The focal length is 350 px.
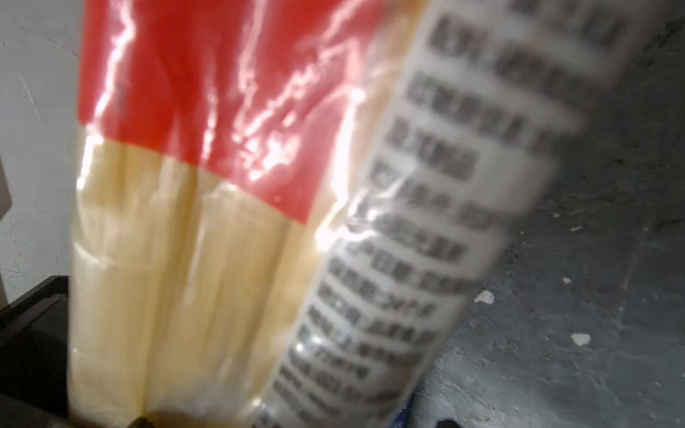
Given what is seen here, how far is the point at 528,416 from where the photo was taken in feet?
0.653

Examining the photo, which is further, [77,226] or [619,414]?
[619,414]

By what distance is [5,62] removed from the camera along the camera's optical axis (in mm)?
465

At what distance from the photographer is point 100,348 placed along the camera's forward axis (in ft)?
0.242

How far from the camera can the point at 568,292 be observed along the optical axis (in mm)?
197

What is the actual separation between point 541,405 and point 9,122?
28.21 inches

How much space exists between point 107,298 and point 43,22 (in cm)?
64.2

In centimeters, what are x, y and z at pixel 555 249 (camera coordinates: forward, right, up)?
(20.6, 11.3, -1.9)

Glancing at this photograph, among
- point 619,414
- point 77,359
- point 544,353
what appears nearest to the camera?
point 77,359

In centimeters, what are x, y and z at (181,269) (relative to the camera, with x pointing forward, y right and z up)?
(6.6, -3.2, -1.0)

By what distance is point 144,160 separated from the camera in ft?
0.191

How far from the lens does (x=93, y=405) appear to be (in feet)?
0.269

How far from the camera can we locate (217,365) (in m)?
0.071

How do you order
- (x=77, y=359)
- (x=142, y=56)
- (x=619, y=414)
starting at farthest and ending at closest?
(x=619, y=414), (x=77, y=359), (x=142, y=56)

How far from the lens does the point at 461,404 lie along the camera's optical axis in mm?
228

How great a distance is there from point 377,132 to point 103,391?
89 millimetres

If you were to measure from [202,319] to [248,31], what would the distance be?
2.02 inches

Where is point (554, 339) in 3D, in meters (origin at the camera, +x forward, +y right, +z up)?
(0.197, 0.109, -0.063)

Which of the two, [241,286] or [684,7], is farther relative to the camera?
[684,7]

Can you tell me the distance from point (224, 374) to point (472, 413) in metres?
0.201

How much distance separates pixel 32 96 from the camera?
0.489 metres

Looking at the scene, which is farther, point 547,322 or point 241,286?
point 547,322

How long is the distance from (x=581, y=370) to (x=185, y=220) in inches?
8.01
